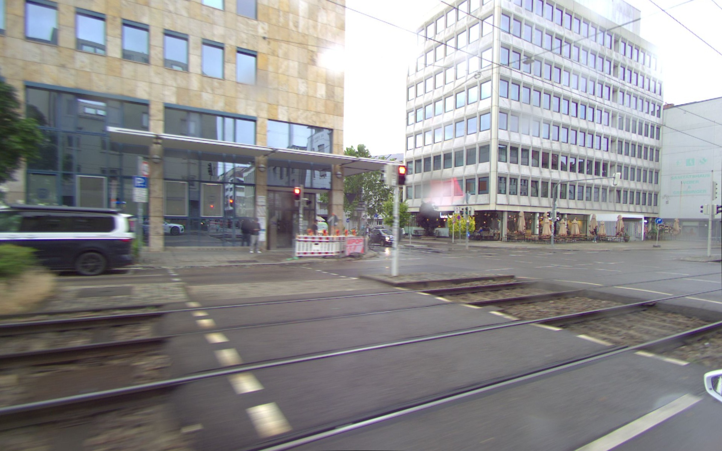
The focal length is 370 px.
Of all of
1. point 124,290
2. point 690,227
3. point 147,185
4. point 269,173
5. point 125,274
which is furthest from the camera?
point 690,227

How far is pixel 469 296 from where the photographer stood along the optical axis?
30.0 ft

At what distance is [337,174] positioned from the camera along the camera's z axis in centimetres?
2209

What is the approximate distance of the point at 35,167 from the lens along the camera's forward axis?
50.2 feet

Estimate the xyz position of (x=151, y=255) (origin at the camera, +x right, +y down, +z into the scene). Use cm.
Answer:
(-874, 109, 1525)

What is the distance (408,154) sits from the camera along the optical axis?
51160 mm

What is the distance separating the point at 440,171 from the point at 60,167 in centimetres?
3767

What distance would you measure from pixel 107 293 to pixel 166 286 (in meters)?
1.17

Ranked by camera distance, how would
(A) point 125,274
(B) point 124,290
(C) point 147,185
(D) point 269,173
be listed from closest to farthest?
1. (B) point 124,290
2. (A) point 125,274
3. (C) point 147,185
4. (D) point 269,173

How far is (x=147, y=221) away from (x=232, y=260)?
5.13m

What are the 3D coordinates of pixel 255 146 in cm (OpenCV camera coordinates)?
(-507, -365, 1726)

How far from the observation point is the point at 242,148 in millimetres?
17837

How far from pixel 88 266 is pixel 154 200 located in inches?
275

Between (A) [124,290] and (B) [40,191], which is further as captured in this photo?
(B) [40,191]

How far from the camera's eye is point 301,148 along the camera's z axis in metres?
18.4

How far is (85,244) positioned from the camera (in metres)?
10.8

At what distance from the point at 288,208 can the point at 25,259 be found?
17.0 metres

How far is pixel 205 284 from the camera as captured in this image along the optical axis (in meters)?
8.94

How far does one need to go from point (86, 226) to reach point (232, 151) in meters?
8.88

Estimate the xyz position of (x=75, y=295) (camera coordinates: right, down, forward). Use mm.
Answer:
(-5419, 1215, 6947)

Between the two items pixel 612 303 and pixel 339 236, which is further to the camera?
pixel 339 236

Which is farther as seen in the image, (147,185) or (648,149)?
(648,149)

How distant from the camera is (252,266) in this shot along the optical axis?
14.3 metres
